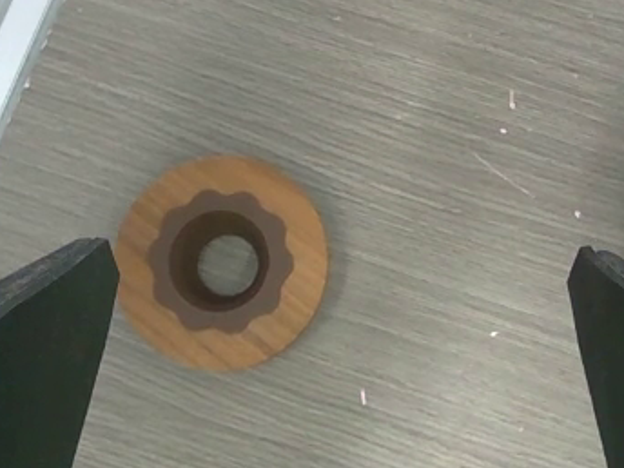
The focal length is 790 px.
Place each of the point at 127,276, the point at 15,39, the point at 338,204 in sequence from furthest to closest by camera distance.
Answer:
the point at 15,39 > the point at 338,204 > the point at 127,276

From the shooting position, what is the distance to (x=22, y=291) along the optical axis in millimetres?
116

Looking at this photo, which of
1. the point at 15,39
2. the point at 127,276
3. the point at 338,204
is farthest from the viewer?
the point at 15,39

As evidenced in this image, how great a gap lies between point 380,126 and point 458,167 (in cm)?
4.5

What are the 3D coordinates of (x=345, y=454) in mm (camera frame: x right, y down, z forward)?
(16, 103, 377)

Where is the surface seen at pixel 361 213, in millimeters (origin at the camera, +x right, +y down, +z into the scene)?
(26, -11, 392)

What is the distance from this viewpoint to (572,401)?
37.3 cm

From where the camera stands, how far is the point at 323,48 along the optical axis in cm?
40.6

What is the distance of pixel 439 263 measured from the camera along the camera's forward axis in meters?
0.39

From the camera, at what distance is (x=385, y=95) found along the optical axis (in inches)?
15.75

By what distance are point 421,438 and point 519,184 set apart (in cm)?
13.2

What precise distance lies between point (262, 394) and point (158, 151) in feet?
0.43

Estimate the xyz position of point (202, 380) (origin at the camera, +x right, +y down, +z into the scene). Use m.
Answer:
(-0.052, 0.069, 0.386)

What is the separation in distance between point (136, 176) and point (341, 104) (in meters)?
0.11

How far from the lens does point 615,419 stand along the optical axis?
0.12 metres

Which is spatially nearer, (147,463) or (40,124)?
(147,463)

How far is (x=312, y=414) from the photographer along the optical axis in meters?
0.38

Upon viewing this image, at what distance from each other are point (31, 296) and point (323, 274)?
252mm

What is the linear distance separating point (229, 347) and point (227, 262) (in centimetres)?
4.8

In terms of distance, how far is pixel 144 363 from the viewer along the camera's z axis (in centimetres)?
38.9

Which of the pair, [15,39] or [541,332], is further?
[15,39]

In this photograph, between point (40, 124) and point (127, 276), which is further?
point (40, 124)

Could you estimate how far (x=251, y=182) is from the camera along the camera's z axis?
371 millimetres
